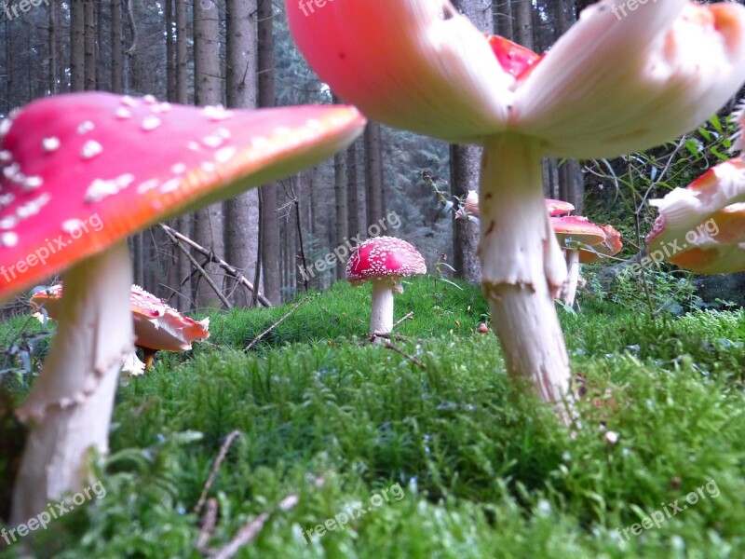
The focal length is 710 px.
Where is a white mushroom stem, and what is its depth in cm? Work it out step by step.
Pixel: (523, 267)
Edge pixels: (504, 133), (565, 421)
Size in the image = √((565 − 504)² + (421 − 133)²) = 294 px
Physical size ≈ 14.0 cm
Depth = focal length × physical size / size in the image = 710 × 14.0 / 294 = 33.8 cm
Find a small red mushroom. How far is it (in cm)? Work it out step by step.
Pixel: (384, 276)
Edge pixels: (376, 342), (388, 237)
Size in the image = √((388 − 376)² + (342 − 237)²) = 106 px
Physical size ≈ 10.3 cm
Depth = focal length × physical size / size in the image = 710 × 10.3 / 106 = 69.0 cm
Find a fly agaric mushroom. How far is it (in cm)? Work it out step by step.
Pixel: (145, 319)
Edge pixels: (33, 294), (207, 337)
Size in the image = √((207 − 33)² + (337 − 294)²) = 179 px
Physical size ≈ 13.3 cm
Depth = focal length × physical size / size in the image = 710 × 13.3 / 179 = 52.8 cm
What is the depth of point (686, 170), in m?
0.741
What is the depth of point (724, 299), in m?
0.705
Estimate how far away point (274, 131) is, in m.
0.278
